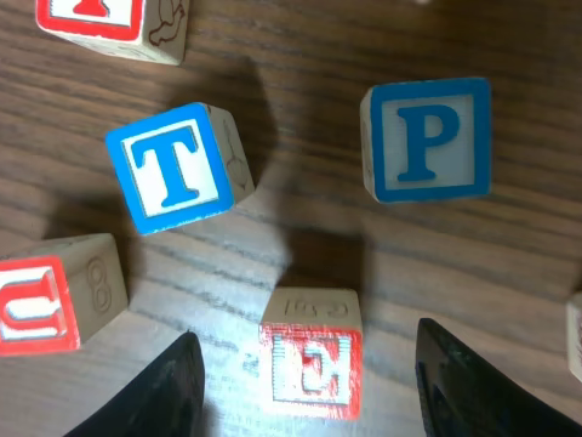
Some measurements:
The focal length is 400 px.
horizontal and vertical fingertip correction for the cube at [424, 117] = right by 0.032 meters, up by 0.053 meters
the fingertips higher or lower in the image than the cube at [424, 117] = lower
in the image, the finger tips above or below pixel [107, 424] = above
